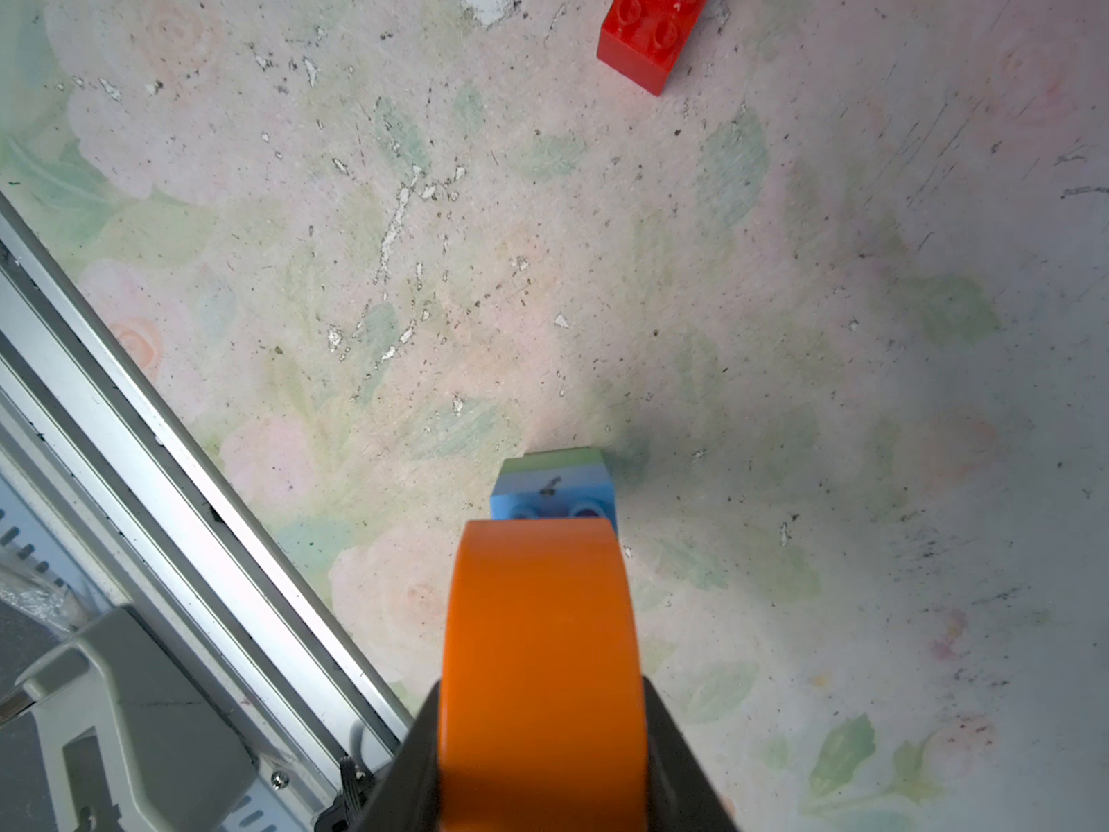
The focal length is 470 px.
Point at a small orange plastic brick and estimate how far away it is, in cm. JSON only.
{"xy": [540, 720], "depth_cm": 7.1}
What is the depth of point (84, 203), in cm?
22.1
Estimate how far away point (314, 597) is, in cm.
25.0
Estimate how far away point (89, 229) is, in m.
0.22
